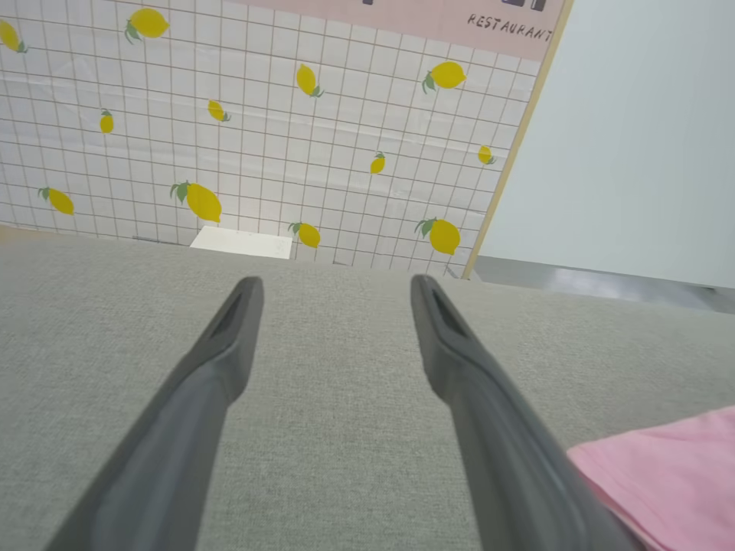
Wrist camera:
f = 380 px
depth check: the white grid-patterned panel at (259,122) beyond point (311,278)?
yep
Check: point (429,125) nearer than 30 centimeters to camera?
nope
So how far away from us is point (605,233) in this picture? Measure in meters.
1.189 meters
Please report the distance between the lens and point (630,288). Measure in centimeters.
131.6 centimeters
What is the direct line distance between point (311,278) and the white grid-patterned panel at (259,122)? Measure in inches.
20.6 inches
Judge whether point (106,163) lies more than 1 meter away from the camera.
nope
